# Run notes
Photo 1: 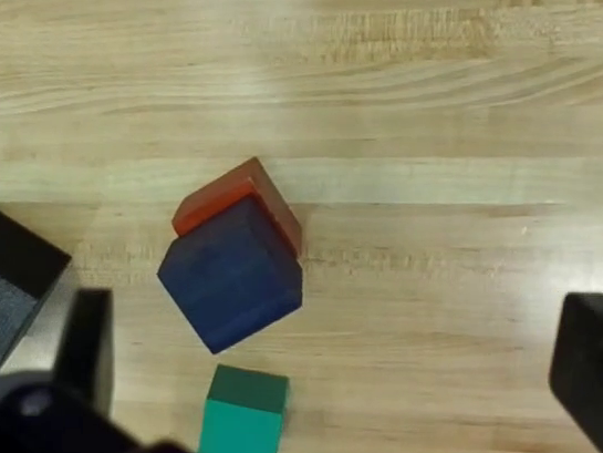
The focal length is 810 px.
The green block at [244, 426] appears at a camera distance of 45.7 centimetres.
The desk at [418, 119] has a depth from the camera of 45.3 centimetres.
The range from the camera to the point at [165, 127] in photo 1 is 45.6 centimetres.
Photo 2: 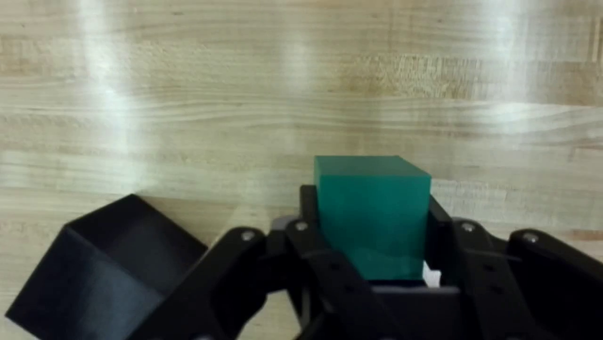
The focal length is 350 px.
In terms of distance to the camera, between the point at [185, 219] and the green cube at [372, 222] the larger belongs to the point at [185, 219].
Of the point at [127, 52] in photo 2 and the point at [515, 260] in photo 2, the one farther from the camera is the point at [127, 52] in photo 2.
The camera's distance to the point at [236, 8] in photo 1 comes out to 43.6 centimetres.
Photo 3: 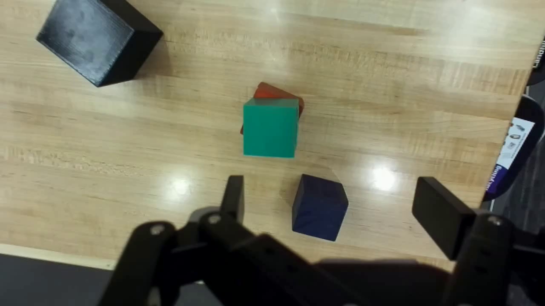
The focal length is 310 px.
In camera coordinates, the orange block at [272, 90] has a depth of 33.5 centimetres.
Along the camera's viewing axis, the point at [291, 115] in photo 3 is 26.5 centimetres out.
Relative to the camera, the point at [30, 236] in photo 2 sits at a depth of 25.6 centimetres.
